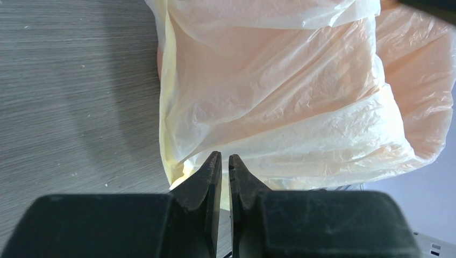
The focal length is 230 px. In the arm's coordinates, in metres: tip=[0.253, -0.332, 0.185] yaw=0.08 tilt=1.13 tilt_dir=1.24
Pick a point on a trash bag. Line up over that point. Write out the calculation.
Trash bag: at (276, 94)
Going straight down, the gripper lands at: (135, 156)
Offset right in the picture ≈ 0.054 m
Offset up in the picture ≈ 0.051 m
Picture right, in the arm's axes = (cos(yaw), sin(yaw)) = (cos(0.08), sin(0.08)) = (0.997, 0.080)
Picture up, in the arm's axes = (-sin(yaw), cos(yaw)) = (-0.080, 0.997)
Move = offset right · picture right + offset up · picture up = 0.054 · (0.997, 0.080) + 0.051 · (-0.080, 0.997) = (0.050, 0.055) m
Target = tip + move = (0.253, -0.332) + (0.050, 0.055) = (0.303, -0.277) m
Distance to move = √(0.050² + 0.055²) = 0.074 m
Lined up before moving (within 0.02 m)? 0.074 ≥ 0.02, so no
